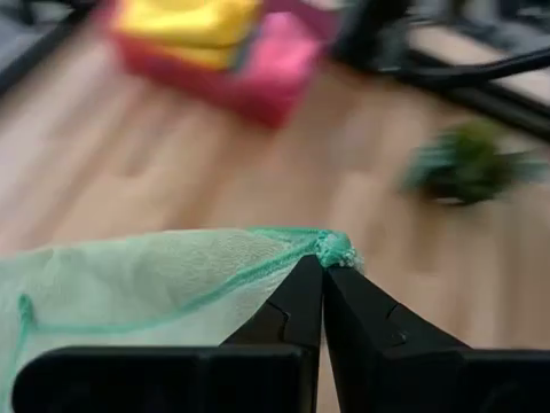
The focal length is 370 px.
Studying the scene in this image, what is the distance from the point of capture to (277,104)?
43.2 cm

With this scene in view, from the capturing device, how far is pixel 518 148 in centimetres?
54.4

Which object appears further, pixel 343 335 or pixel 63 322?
pixel 63 322

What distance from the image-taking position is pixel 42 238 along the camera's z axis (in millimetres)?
371

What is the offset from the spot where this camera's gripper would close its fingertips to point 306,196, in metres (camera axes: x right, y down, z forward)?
(0.022, -0.032, 0.333)

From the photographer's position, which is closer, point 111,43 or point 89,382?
point 89,382

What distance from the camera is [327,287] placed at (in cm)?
8.7

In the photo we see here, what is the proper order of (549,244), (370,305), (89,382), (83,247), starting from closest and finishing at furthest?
(89,382) → (370,305) → (83,247) → (549,244)

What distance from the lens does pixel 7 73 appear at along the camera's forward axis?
0.443 metres

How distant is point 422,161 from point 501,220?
5.57 inches

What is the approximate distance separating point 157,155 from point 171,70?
0.105m

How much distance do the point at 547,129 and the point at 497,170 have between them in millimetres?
260

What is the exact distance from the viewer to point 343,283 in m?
0.082

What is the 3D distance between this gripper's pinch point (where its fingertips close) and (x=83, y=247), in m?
0.331

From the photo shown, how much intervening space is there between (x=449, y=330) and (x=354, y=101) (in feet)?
1.074

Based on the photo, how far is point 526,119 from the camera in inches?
21.93

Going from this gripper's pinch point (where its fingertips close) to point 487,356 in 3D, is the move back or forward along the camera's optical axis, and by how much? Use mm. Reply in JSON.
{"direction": "back", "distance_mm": 75}

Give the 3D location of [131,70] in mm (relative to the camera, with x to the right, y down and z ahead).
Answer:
(-183, -173, 483)

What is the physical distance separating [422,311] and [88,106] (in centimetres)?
45.2

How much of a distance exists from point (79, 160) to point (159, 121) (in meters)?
0.101

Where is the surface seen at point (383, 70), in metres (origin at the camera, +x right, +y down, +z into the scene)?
(0.163, -0.204, 0.551)

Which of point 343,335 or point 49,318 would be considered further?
point 49,318

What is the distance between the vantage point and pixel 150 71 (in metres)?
0.469

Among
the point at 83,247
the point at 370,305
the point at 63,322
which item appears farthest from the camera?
the point at 83,247

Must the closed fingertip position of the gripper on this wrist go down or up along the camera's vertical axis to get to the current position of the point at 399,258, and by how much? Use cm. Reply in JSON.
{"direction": "down", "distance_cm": 4.0}

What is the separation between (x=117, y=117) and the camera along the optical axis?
0.452 m

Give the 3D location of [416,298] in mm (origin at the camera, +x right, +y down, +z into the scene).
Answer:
(157, 102, 401)
